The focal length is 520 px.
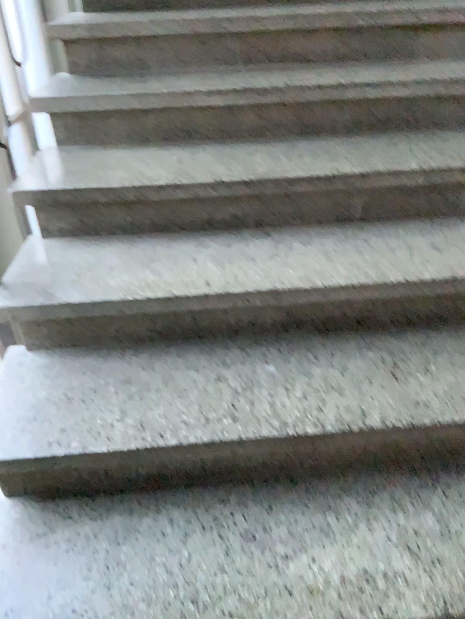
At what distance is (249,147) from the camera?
1.61 metres

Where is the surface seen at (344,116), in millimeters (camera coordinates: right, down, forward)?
(353, -587, 1632)

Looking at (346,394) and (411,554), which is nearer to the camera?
(411,554)

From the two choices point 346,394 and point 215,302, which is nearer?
point 346,394

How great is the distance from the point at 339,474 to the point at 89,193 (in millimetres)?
951

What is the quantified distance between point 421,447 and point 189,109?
3.84 ft

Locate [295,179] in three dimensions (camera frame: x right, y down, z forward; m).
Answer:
(0.18, -0.34, 1.44)

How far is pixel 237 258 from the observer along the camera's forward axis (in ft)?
4.46

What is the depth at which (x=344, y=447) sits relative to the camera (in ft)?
3.64

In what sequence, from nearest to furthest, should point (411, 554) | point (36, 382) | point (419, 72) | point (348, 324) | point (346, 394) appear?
point (411, 554)
point (346, 394)
point (36, 382)
point (348, 324)
point (419, 72)

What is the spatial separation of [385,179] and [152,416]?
2.93ft

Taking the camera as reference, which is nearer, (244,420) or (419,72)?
(244,420)

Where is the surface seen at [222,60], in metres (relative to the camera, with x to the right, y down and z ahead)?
(-0.03, -0.84, 1.81)

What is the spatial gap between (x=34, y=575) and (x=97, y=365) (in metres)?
0.47

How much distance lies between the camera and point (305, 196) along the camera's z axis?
1453 millimetres

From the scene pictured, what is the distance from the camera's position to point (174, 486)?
1.17 meters

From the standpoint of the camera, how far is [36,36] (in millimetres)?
1738

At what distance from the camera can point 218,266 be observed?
1.34m

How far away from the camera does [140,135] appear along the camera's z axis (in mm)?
1648

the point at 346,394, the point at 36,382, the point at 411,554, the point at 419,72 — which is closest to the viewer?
the point at 411,554

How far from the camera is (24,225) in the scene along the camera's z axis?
210cm

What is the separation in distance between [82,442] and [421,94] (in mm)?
1396

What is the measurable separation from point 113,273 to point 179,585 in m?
0.73
